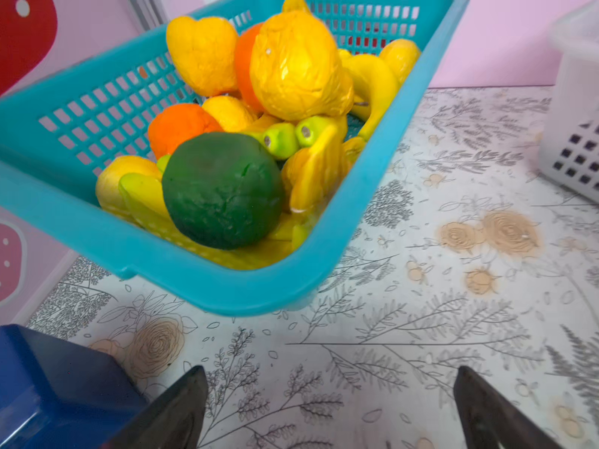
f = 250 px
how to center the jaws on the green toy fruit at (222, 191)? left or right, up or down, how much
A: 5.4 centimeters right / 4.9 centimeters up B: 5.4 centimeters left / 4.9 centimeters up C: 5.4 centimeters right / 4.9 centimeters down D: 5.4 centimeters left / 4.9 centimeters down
B
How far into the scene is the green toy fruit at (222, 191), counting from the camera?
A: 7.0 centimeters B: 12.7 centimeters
B
